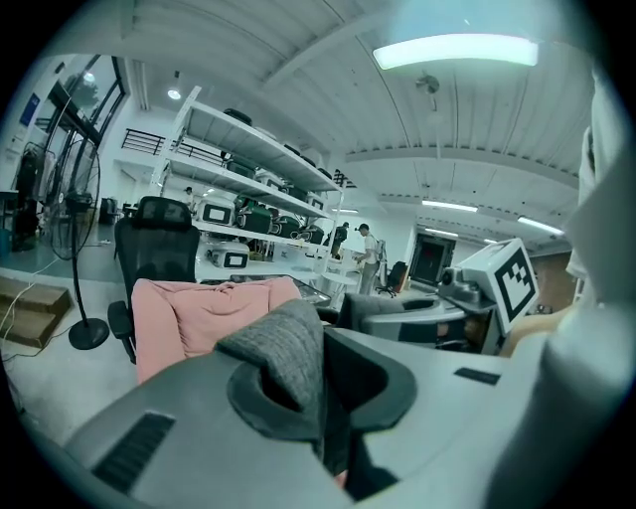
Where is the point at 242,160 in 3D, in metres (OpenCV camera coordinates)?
(-0.708, -0.881, 1.192)

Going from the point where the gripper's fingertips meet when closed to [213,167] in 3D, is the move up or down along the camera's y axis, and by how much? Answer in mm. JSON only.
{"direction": "up", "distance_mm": 682}

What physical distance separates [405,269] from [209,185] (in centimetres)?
512.4

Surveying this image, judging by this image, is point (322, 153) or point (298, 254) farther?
point (322, 153)

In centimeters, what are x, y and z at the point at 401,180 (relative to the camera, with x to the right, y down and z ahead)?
(193.7, -171.3, 302.1)

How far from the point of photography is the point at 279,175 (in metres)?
1.902

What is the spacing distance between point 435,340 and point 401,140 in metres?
2.804

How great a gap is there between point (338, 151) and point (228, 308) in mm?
2976

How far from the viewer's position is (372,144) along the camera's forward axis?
7.149 feet

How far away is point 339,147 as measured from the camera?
244.9cm

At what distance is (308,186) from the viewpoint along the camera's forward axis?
7.008ft

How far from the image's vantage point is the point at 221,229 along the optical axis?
3.405 feet

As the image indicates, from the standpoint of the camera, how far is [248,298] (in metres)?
0.553

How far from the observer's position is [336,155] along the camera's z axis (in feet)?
8.023

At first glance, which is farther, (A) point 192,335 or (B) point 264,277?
(B) point 264,277

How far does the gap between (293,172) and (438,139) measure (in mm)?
1888

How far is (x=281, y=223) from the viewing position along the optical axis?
1.630 m

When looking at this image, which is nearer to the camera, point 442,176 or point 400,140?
point 400,140

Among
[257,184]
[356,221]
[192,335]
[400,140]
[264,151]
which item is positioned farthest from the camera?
[356,221]

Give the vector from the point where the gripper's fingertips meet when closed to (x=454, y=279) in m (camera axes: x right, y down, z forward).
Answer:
(0.157, -0.022, 0.034)

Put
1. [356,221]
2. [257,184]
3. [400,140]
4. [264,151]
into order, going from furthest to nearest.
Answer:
[356,221]
[400,140]
[264,151]
[257,184]

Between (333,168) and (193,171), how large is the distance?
218.5 centimetres

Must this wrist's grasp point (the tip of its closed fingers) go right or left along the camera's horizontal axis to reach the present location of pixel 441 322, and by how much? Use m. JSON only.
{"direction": "right", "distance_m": 0.106}

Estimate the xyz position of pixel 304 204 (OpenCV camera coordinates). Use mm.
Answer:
(-152, -548, 1598)

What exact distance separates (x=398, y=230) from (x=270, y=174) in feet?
14.494

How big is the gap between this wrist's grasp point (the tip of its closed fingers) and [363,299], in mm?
67

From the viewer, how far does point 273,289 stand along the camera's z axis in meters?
0.672
